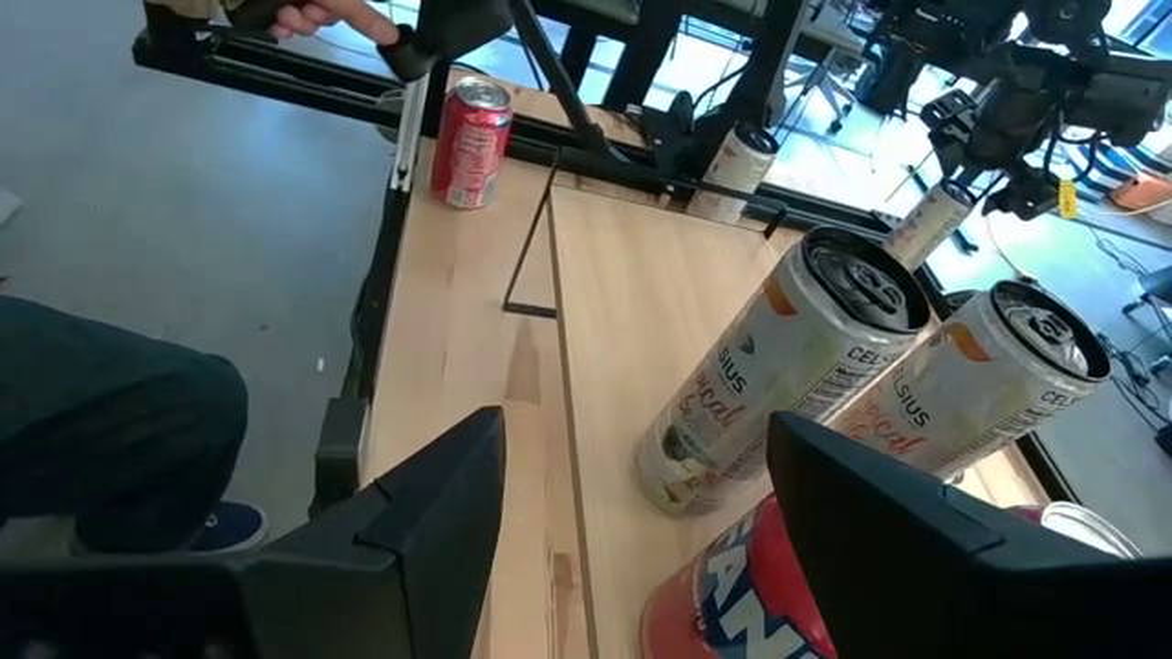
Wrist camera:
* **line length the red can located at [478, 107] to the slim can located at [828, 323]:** 442 mm
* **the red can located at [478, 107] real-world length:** 127 mm
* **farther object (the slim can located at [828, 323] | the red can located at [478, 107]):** the red can
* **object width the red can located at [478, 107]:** 64 mm
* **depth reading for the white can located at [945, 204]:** 737 mm
